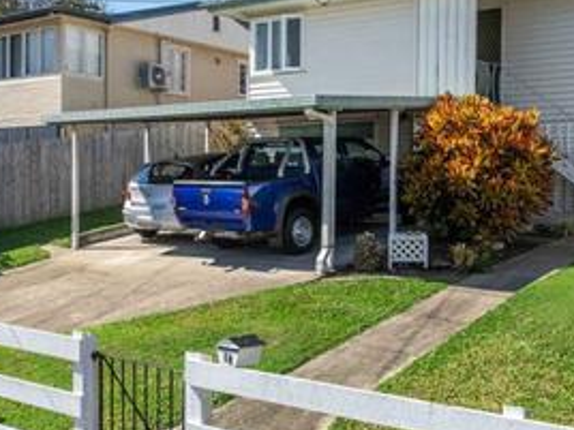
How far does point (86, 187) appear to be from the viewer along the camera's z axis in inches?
808

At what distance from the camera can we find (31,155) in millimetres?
19345

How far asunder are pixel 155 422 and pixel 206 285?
5369mm

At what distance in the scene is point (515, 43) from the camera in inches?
671

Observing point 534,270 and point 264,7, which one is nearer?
point 534,270

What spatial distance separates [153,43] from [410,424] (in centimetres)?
2470

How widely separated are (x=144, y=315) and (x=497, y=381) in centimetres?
507

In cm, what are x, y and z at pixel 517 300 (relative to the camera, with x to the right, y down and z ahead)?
(264, 98, 936)

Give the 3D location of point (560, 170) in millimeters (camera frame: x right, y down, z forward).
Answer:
(5009, -833, 14968)

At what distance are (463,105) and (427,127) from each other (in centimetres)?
62

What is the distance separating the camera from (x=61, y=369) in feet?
26.7

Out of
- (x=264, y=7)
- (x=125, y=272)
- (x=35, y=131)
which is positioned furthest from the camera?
(x=35, y=131)

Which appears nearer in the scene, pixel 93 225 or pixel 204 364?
pixel 204 364

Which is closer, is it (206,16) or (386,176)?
(386,176)

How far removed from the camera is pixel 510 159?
467 inches

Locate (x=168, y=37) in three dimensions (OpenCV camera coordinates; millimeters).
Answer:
(-3687, -5621, 27531)

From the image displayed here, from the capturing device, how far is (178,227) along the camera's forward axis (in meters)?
14.5

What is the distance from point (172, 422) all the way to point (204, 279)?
6.09 metres

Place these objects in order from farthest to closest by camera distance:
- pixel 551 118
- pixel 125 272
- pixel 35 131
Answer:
pixel 35 131, pixel 551 118, pixel 125 272

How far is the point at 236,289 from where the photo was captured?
11.5m

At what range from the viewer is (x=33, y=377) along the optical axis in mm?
7920

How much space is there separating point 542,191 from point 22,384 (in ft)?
27.3

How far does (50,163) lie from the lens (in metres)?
19.7
